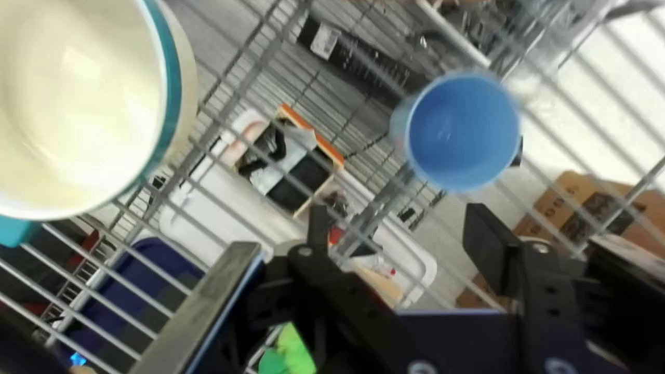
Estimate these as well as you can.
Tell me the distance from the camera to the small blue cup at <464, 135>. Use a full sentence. The small blue cup at <464, 135> is at a depth of 18.7 cm.
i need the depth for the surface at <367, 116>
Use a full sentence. In this image, the depth of the surface at <367, 116> is roughly 85.3 cm.
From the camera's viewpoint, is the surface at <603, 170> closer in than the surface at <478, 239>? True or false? false
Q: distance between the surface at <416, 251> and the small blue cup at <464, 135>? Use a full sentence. Going straight from the surface at <416, 251> to the small blue cup at <464, 135> covers 50.7 cm.
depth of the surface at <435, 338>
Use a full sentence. The camera sees the surface at <435, 338> at a depth of 8.4 cm.
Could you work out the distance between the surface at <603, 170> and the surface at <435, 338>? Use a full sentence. The 3D distance between the surface at <603, 170> and the surface at <435, 338> comes to 103.8 cm.
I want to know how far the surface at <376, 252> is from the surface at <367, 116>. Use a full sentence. The actual distance between the surface at <376, 252> and the surface at <367, 116> is close to 37.5 cm.
